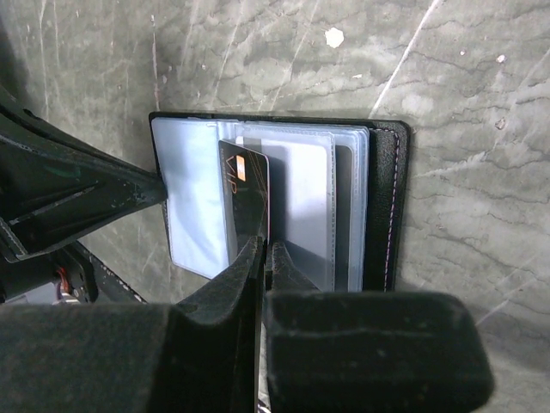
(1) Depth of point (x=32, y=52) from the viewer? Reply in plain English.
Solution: The camera is 30.4cm from point (x=32, y=52).
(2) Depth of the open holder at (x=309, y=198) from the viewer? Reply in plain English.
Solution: The camera is 14.2cm from the open holder at (x=309, y=198).
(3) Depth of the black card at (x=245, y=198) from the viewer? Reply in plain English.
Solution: The camera is 16.5cm from the black card at (x=245, y=198).
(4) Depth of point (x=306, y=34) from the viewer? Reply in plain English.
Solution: The camera is 13.1cm from point (x=306, y=34).
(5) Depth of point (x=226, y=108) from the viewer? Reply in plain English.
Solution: The camera is 16.9cm from point (x=226, y=108).
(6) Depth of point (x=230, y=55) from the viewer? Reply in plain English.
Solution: The camera is 15.8cm from point (x=230, y=55).
